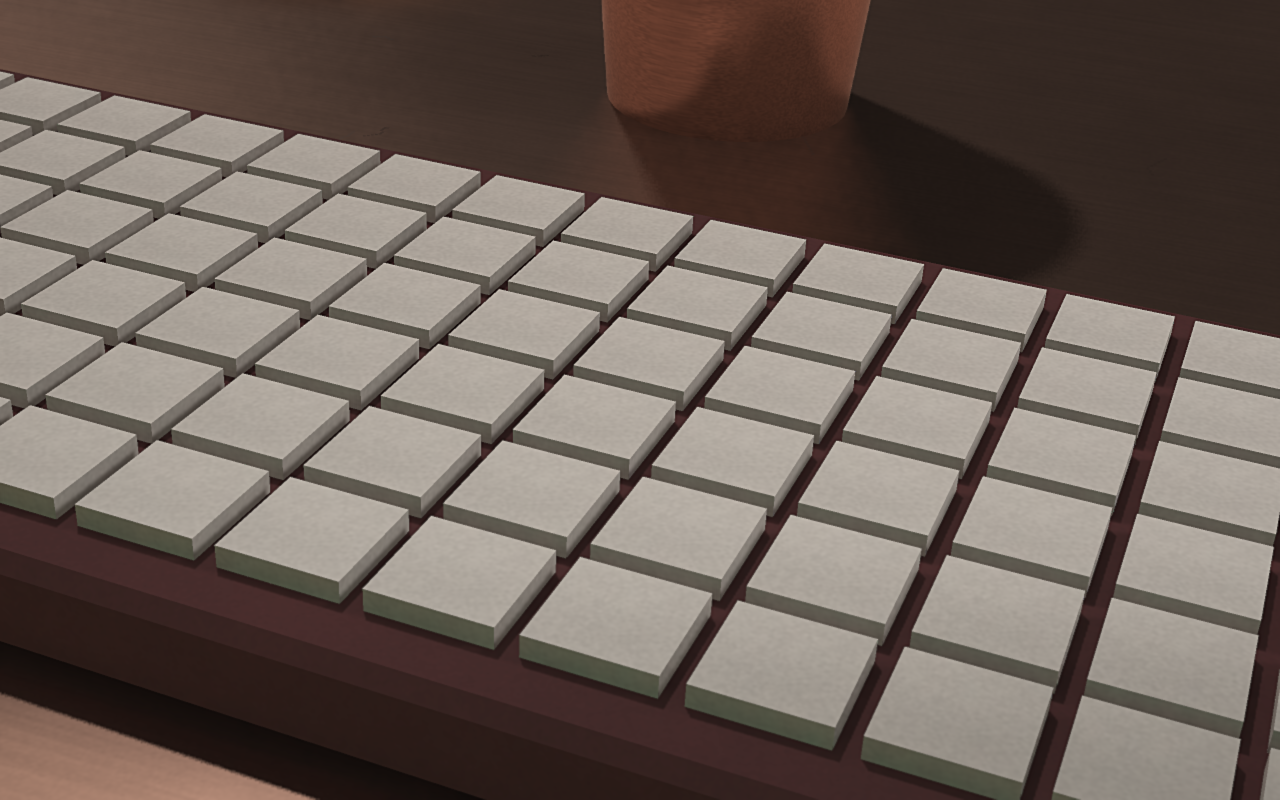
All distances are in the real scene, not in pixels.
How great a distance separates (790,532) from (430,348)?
0.066 meters

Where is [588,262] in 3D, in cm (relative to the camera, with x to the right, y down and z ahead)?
(-0.8, -2.1, 27.1)

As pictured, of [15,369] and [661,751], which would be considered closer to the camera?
[661,751]

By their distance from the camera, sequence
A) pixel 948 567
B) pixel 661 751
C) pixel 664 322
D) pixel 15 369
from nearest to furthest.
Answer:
pixel 661 751 < pixel 948 567 < pixel 15 369 < pixel 664 322

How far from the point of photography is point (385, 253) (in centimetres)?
27.4

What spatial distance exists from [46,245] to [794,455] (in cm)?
12.1

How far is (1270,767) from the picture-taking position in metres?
0.178

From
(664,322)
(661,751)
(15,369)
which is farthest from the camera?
(664,322)

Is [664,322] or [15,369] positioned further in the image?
[664,322]

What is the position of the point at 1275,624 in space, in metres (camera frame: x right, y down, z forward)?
(0.072, 0.026, 0.204)

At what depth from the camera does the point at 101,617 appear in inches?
7.89

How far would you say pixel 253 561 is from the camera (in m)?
0.201

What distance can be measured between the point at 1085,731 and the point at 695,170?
18.7cm

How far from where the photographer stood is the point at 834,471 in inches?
8.75

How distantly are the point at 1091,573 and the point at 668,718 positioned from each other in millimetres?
56

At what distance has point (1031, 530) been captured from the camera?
0.213 m

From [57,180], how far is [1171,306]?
0.186 metres

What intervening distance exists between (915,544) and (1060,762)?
0.038m

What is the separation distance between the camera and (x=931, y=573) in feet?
0.687

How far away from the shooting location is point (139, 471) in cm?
21.5

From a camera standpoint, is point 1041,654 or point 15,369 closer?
point 1041,654

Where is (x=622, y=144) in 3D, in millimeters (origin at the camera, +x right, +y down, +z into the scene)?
(-3, -51, 358)

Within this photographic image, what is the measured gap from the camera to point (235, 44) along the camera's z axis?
39.8 cm
